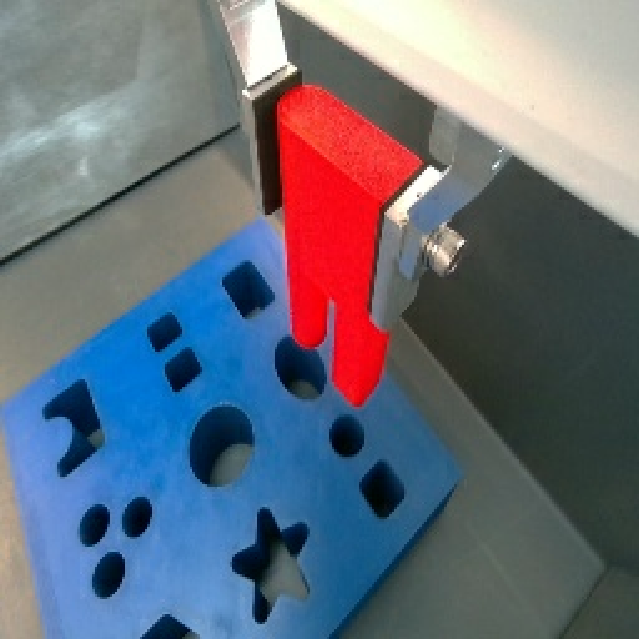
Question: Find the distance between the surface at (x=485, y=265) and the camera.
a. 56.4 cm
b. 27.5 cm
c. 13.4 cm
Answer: b

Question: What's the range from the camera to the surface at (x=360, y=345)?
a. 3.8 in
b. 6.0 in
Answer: b

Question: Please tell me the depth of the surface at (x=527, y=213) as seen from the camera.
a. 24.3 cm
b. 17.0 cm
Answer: a

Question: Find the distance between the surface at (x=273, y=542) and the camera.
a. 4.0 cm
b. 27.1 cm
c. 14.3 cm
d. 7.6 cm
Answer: b

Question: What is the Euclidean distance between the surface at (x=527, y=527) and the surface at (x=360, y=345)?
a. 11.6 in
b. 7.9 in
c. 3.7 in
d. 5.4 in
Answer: b

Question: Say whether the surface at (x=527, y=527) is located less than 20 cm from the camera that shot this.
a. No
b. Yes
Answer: a

